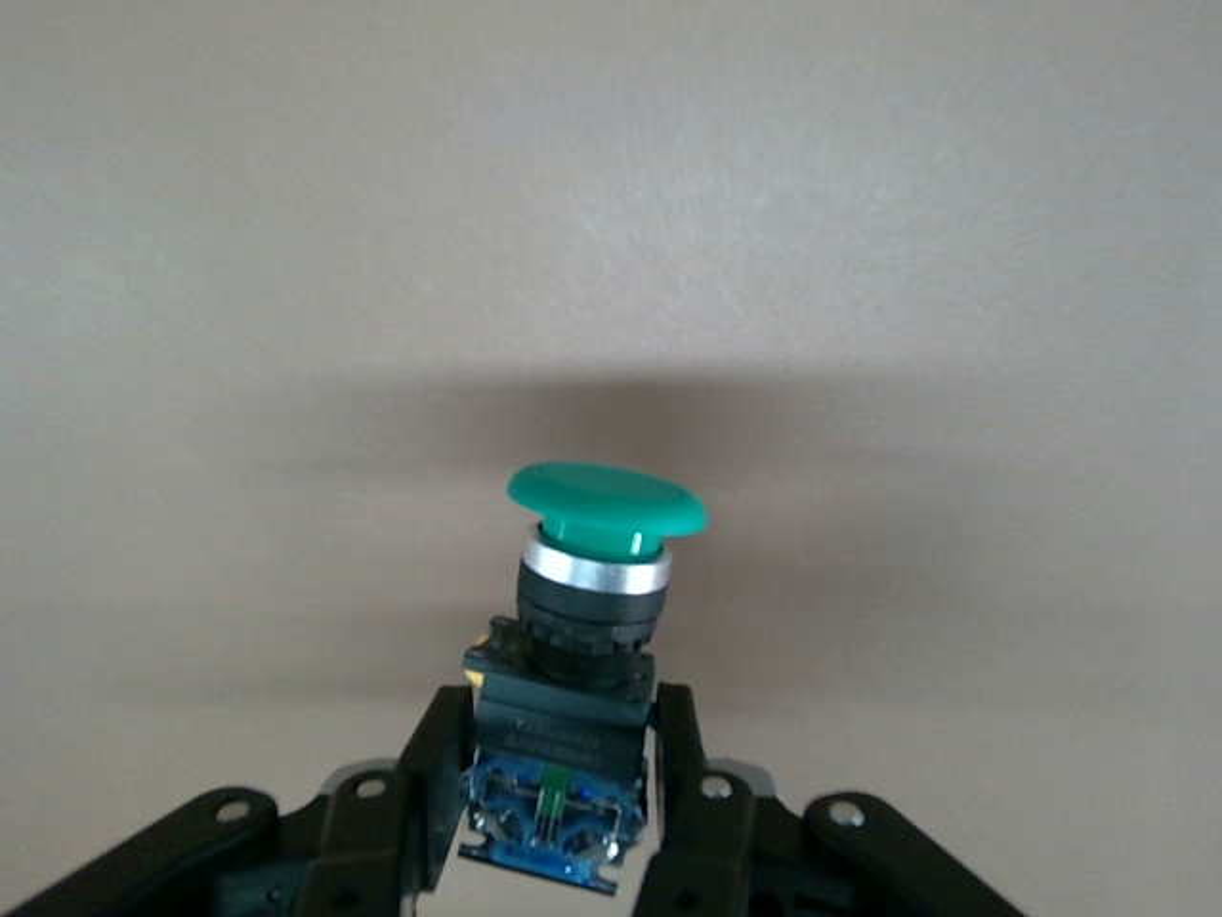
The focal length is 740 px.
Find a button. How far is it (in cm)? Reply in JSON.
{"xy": [606, 501], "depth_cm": 14.3}
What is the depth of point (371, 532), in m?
0.24
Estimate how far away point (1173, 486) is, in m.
0.21
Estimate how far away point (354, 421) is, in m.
0.23
